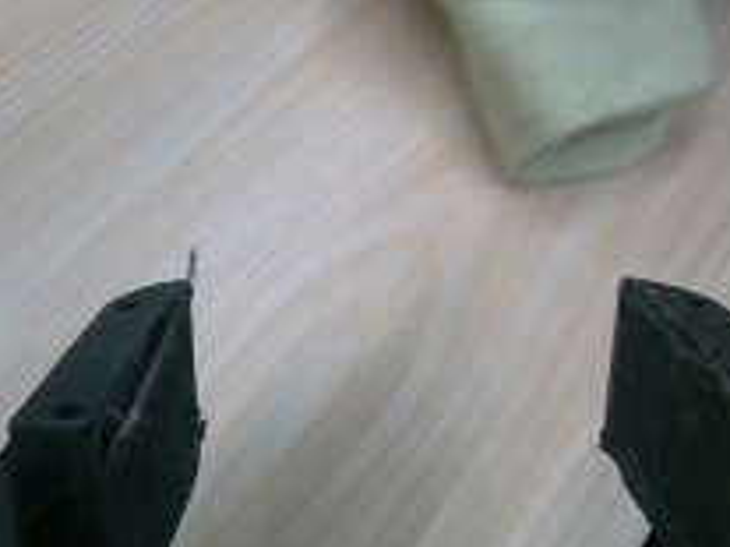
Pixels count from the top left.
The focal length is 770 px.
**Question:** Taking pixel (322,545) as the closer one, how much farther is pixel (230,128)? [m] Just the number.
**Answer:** 0.032

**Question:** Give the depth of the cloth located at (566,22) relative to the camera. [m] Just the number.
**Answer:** 0.155

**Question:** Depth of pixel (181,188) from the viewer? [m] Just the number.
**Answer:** 0.148

